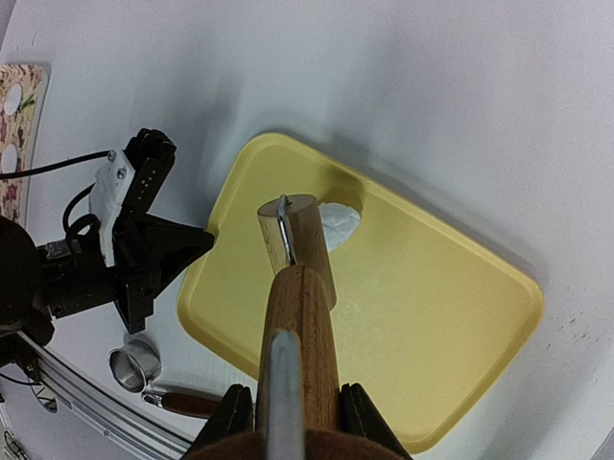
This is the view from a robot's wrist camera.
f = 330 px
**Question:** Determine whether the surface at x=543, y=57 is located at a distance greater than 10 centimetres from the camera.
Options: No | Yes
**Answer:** Yes

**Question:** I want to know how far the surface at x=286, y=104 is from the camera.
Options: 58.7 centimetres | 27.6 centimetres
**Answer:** 27.6 centimetres

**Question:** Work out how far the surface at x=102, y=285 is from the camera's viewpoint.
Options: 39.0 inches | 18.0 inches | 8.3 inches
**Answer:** 8.3 inches

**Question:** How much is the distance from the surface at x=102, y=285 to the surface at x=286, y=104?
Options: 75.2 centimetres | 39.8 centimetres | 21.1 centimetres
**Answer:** 21.1 centimetres

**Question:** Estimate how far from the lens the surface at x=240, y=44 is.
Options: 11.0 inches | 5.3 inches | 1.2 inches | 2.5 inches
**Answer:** 11.0 inches

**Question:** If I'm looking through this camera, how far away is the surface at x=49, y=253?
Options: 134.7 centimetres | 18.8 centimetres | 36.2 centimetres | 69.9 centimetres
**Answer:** 18.8 centimetres

